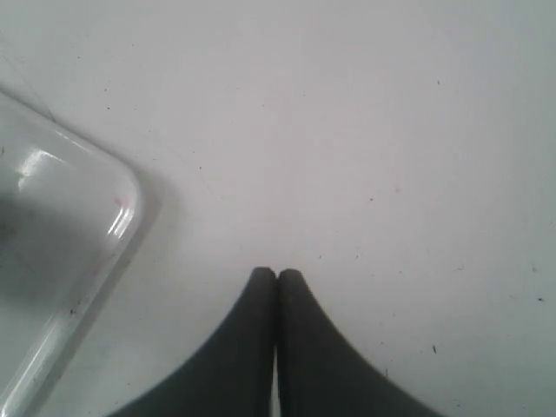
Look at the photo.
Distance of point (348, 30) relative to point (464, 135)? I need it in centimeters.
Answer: About 10.8 cm
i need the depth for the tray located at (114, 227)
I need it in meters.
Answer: About 0.284 m
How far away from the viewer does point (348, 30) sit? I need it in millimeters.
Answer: About 304 mm
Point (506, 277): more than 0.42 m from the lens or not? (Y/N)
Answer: N
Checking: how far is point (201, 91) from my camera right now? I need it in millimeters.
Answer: About 298 mm
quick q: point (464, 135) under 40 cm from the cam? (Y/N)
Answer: Y
